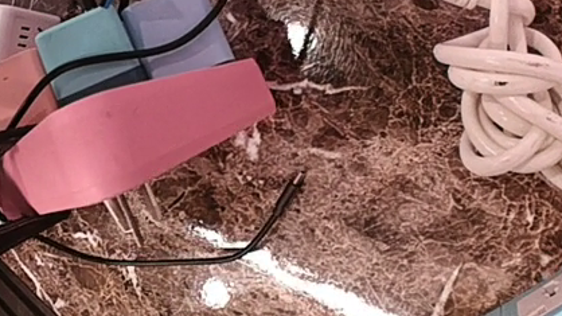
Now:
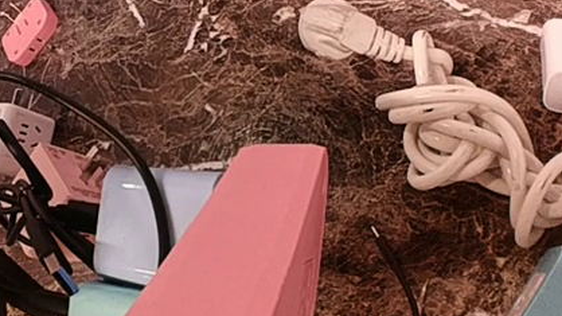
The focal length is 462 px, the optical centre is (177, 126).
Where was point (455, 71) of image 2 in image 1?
[534, 21]
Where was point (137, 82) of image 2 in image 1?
out of view
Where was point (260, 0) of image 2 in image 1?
out of view
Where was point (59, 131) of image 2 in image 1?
hidden
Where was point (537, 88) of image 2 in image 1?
out of view
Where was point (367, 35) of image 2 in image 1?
out of view
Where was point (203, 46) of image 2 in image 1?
out of view
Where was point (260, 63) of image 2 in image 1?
out of view
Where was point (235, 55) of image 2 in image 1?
out of view
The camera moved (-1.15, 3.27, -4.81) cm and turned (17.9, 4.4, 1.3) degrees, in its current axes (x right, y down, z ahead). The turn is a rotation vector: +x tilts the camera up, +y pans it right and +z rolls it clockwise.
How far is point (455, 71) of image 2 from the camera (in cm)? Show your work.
Same point in image 1: (534, 21)
Lens distortion: too large to triangulate
Estimated depth ≈ 22.6 cm
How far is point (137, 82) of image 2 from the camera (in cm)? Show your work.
Same point in image 1: out of view, so can't triangulate
Estimated depth ≈ 35.8 cm
